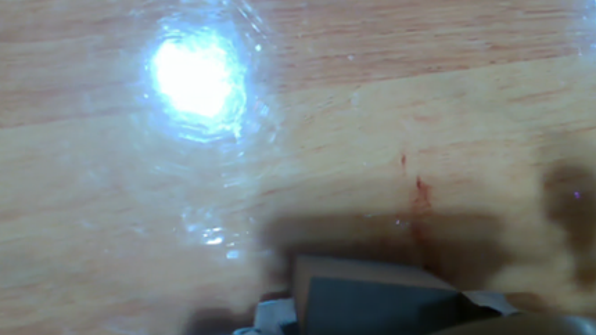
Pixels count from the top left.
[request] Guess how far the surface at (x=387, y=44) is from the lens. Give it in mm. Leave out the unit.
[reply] 248
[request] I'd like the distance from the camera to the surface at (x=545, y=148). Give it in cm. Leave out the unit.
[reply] 25.6
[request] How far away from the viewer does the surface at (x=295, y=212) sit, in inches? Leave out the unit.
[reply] 9.7
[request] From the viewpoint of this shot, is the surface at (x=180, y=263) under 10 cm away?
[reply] no
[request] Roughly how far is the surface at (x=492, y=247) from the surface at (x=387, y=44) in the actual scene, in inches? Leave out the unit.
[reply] 3.6
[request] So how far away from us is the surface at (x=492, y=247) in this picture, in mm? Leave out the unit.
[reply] 254
